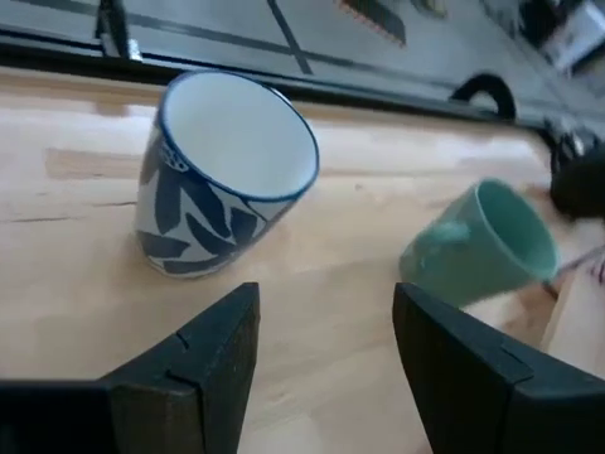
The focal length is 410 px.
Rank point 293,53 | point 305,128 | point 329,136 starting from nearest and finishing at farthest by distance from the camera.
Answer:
point 305,128
point 329,136
point 293,53

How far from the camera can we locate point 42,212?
237 mm

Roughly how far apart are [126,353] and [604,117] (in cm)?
641.4

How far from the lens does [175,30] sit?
72.12 inches

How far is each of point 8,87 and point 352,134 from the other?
0.308 m

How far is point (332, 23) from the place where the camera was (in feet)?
8.894

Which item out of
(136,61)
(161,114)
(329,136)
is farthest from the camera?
(329,136)

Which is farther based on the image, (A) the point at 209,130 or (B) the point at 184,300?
(B) the point at 184,300

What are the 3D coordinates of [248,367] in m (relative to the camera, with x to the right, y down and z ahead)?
(-0.012, 0.031, 0.090)

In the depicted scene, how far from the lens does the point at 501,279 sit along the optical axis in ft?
0.991

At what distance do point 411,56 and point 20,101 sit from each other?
3249mm

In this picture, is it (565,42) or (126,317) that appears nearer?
(126,317)

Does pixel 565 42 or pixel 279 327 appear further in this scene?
pixel 565 42

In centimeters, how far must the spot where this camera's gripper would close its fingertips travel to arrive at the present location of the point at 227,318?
3.7

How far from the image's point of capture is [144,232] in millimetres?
230

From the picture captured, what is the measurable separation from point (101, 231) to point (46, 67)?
0.136 metres

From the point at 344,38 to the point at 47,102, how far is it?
2711 mm

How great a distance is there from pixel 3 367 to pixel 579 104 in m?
6.019

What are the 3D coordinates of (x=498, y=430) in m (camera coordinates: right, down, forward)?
(0.030, 0.032, 0.063)

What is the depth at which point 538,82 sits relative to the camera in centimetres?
447.8

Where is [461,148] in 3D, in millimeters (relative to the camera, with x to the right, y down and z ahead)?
(221, -109, 569)

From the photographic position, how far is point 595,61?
519.5cm

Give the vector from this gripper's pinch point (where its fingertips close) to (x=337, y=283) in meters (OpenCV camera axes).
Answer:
(0.019, 0.025, 0.215)

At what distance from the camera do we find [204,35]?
1918 millimetres

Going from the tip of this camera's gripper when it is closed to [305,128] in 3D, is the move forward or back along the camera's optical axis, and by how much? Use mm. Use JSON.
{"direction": "forward", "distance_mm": 116}

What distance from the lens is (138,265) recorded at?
0.820 ft

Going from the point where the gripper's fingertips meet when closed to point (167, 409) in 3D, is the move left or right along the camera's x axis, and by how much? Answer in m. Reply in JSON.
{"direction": "left", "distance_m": 0.023}
